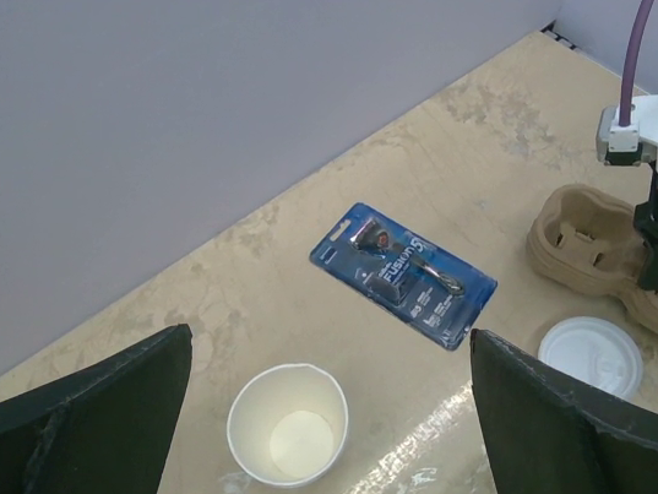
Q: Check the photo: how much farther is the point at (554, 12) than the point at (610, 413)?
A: 699 millimetres.
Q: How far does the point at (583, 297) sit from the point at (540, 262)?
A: 84 millimetres.
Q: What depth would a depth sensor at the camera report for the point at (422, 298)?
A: 527 millimetres.
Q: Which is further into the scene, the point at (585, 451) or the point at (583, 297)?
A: The point at (583, 297).
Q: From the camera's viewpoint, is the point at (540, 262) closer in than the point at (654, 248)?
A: Nope.
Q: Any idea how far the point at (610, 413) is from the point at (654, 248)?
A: 369 millimetres.
